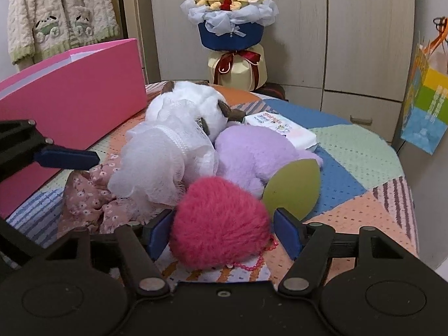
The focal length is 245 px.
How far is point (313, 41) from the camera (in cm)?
76.4
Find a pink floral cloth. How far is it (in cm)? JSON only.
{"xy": [89, 199], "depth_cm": 17.1}
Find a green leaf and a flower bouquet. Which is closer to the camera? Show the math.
Green leaf: at (292, 186), depth ≈ 16.3 cm
Flower bouquet: at (233, 36), depth ≈ 62.0 cm
Comparison: 16.3 < 62.0
Answer: green leaf
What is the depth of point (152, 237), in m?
0.102
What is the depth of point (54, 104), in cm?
21.6
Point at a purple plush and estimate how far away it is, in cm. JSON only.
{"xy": [253, 153], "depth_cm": 19.9}
